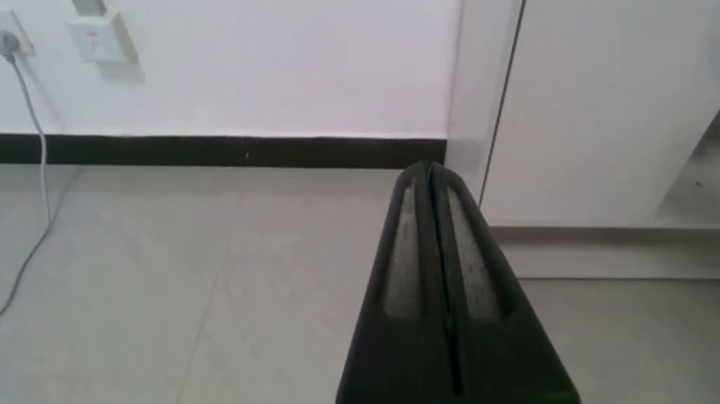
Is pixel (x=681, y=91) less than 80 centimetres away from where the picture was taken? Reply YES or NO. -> YES
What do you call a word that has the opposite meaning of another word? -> A word with the opposite meaning of another is called an antonym.
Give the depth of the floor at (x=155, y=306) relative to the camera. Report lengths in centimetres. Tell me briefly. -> Somewhere near 57.9 centimetres.
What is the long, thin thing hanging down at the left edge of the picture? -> A pale power cord
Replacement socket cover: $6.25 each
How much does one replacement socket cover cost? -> One replacement socket cover costs $6.25.
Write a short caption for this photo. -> A closed black gripper points across a pale floor toward a white wall and a white panel.
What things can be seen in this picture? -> There is a black gripper, a pale floor, a white wall with a dark baseboard, wall sockets, a plugged-in cord and a white cabinet-like panel.
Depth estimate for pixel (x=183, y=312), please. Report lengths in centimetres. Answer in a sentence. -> The camera is 57.4 centimetres from pixel (x=183, y=312).
